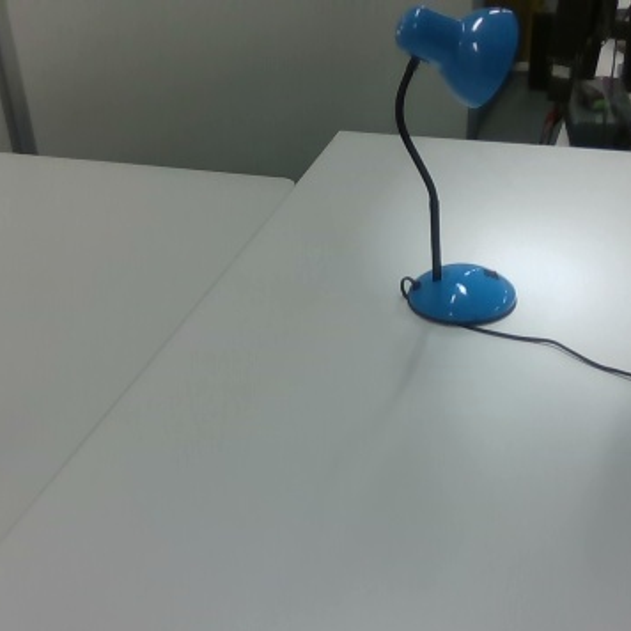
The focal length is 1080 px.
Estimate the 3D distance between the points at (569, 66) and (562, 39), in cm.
2.7
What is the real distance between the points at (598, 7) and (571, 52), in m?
0.060
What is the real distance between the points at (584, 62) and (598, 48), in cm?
2.0
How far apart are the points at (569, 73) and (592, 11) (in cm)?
5.8
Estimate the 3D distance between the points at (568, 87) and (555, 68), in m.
0.023
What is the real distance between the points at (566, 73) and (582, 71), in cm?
10.3
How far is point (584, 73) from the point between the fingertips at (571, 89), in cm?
4.4
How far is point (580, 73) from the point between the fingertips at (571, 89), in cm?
4.4
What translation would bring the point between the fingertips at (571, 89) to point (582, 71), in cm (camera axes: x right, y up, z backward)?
1.9, 2.7, -2.9
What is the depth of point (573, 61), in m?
1.007
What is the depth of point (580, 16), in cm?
98.5
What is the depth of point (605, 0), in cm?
101.8
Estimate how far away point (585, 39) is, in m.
1.017
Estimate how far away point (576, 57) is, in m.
1.017
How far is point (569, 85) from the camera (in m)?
1.039
